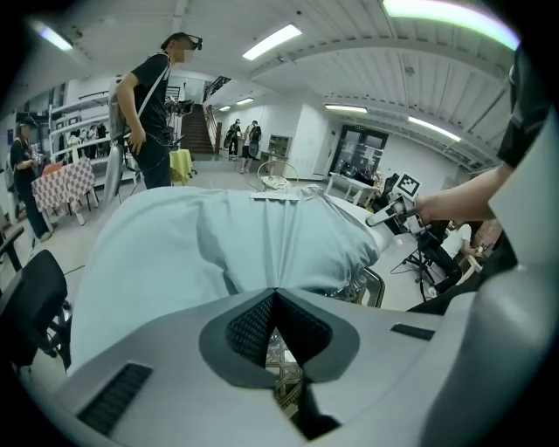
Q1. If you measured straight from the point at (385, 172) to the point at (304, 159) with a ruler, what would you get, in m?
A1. 3.05 meters

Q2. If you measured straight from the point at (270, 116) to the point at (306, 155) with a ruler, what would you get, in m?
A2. 1.85 meters

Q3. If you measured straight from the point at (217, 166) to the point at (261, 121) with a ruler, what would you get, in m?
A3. 2.42 meters

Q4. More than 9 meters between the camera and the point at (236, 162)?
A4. no

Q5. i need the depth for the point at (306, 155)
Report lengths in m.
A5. 4.07 meters

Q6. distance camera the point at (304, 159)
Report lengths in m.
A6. 4.11 meters

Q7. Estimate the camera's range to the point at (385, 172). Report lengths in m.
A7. 3.79 meters

